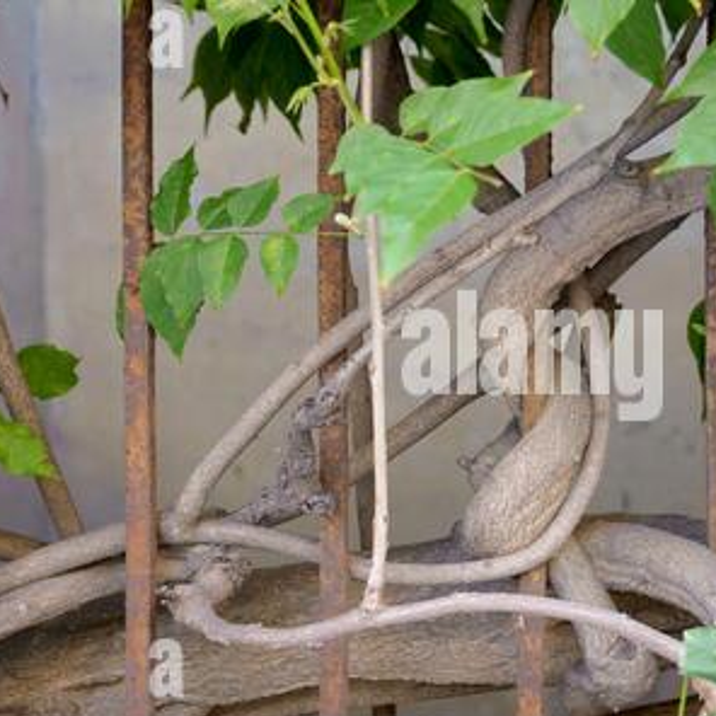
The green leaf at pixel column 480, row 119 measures 5 cm across.
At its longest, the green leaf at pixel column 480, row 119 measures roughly 9 cm.
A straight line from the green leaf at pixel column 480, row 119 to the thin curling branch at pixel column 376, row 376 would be 19 cm long.
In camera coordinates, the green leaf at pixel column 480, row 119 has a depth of 149 cm.
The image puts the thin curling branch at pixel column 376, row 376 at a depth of 161 cm.
